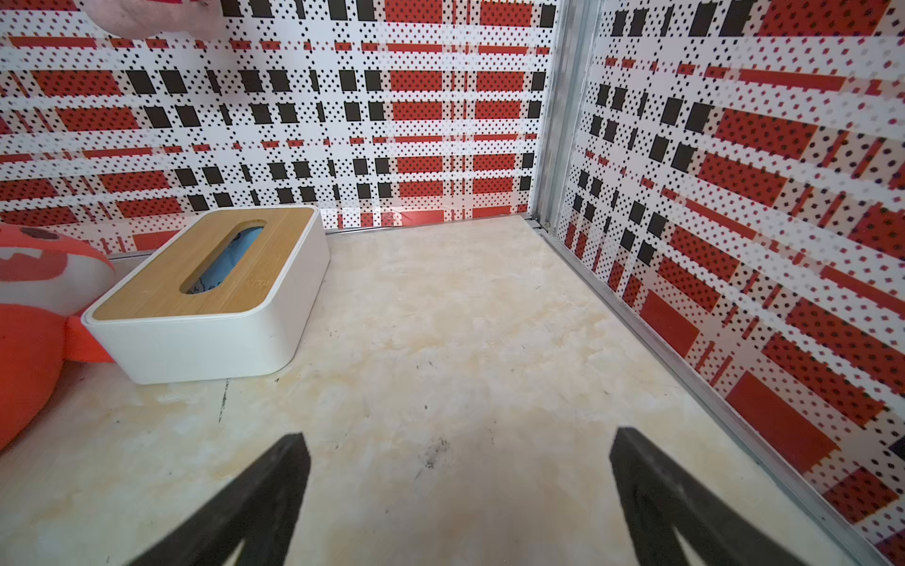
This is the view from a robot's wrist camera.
Tell me how much farther the gripper must advance to line up with the wooden lid at (210, 294). -> 146 mm
Compute the lateral displacement of the wooden lid at (210, 294) from the center of the fingertips. -> 189 mm left
